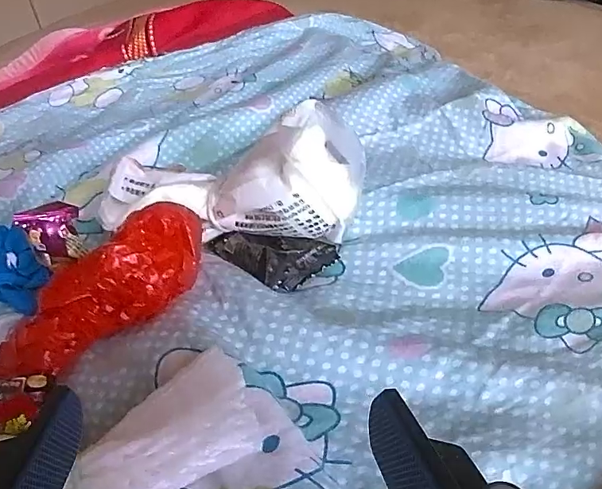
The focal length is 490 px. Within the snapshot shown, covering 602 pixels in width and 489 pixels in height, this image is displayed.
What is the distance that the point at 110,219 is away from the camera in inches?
11.09

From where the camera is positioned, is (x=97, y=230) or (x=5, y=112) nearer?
(x=97, y=230)

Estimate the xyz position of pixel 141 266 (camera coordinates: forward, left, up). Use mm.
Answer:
(208, 71, -10)

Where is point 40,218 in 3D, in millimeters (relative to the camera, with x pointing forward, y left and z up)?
(221, 130, 15)

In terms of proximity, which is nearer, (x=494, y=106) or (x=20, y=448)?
(x=20, y=448)

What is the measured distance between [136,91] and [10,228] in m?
0.270

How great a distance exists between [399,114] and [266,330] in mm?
213

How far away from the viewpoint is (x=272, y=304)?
0.230m

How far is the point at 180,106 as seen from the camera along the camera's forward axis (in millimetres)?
462

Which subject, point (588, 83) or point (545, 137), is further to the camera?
point (588, 83)

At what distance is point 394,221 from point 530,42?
499 millimetres

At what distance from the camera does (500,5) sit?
2.586 ft

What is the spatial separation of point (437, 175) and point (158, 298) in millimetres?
190

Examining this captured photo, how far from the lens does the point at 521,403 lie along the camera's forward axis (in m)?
0.179

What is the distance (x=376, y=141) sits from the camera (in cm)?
34.7

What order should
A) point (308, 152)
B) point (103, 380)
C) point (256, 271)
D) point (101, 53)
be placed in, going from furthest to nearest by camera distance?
point (101, 53) > point (256, 271) > point (308, 152) > point (103, 380)

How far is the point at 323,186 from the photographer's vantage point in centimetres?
24.0

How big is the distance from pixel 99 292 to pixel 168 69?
1.322 ft

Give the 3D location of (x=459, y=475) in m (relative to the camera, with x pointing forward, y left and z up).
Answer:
(0.085, -0.032, -0.044)

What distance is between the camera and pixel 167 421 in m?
0.159

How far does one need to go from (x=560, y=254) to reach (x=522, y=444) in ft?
0.389

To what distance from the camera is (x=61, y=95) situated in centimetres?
50.5

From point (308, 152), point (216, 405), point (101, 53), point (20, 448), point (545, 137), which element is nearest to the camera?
point (20, 448)
